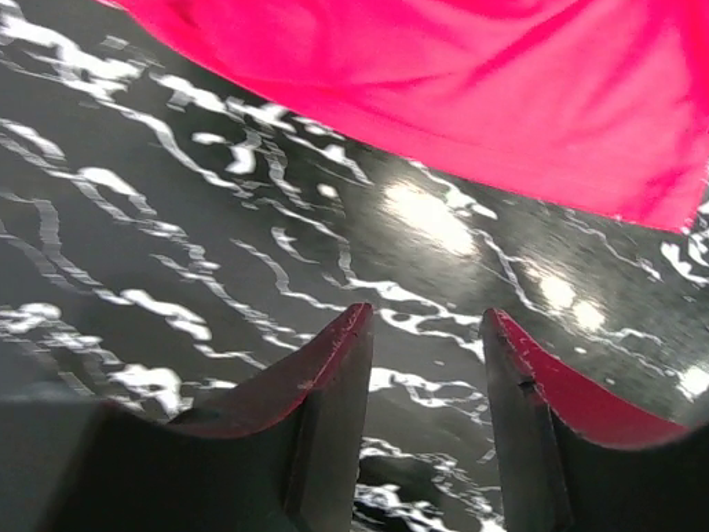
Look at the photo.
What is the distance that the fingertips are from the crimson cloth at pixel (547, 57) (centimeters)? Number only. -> 16.4
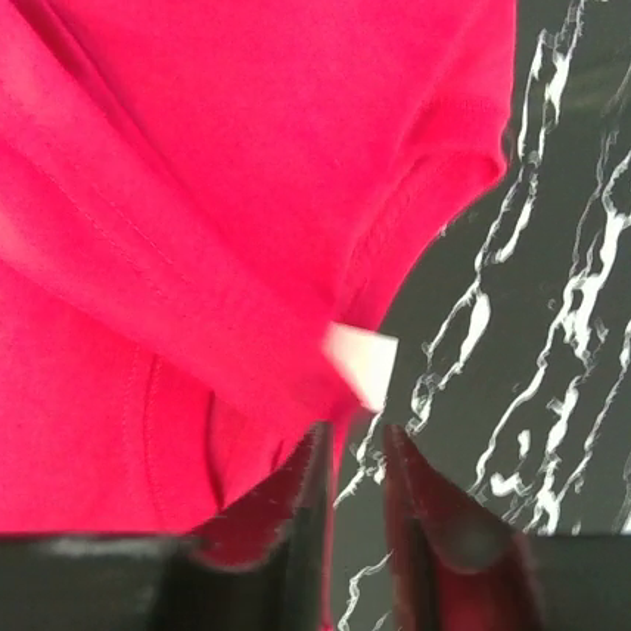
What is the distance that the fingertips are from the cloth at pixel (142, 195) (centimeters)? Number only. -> 8.5
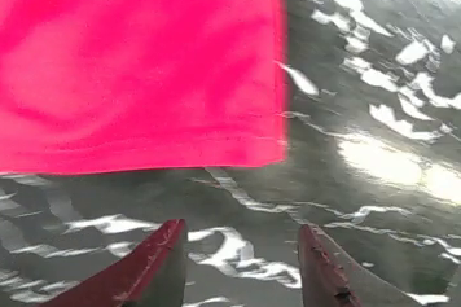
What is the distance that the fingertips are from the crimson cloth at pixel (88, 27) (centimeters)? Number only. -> 15.0
